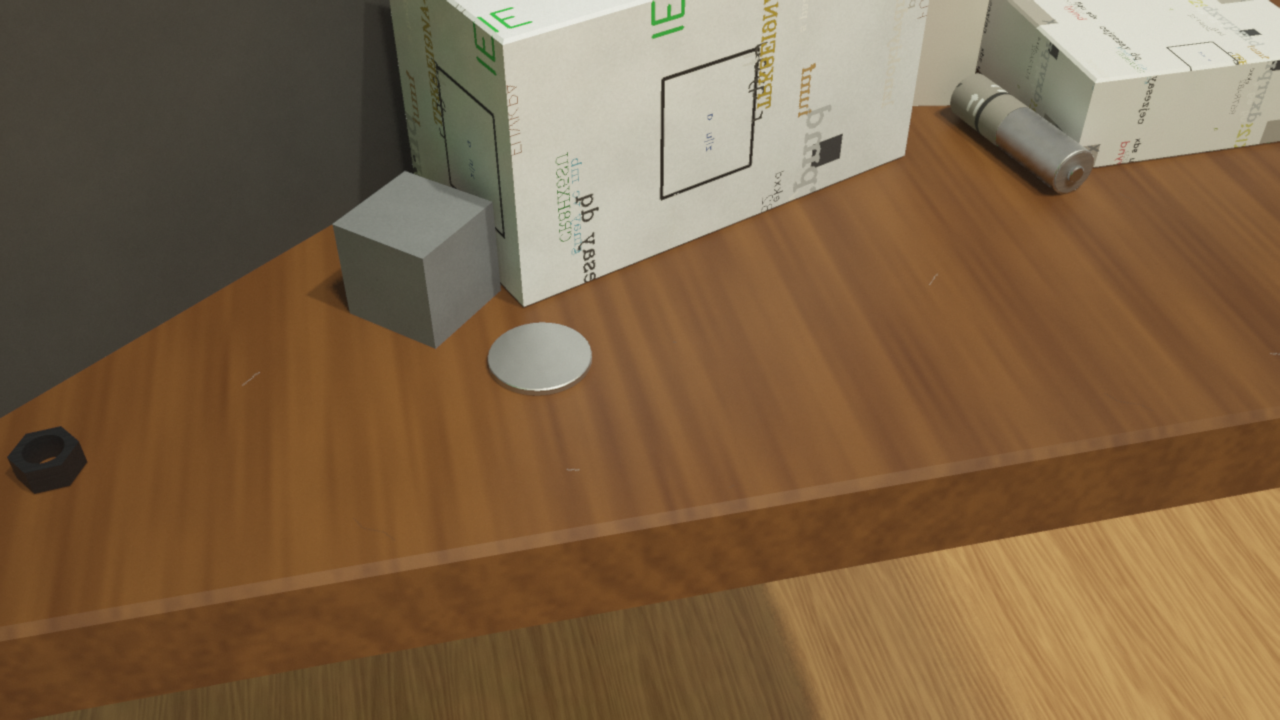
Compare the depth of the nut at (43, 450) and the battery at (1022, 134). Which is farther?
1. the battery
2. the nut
1
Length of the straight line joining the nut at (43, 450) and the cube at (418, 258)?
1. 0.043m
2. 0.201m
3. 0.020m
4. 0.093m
4
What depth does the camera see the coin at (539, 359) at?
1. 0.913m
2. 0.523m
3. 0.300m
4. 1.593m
3
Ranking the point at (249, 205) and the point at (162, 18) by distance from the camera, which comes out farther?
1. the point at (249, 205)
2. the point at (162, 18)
1
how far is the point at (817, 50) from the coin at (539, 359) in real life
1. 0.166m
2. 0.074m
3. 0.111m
3
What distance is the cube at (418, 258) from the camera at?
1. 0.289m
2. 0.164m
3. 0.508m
1
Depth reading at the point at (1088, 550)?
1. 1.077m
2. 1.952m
1
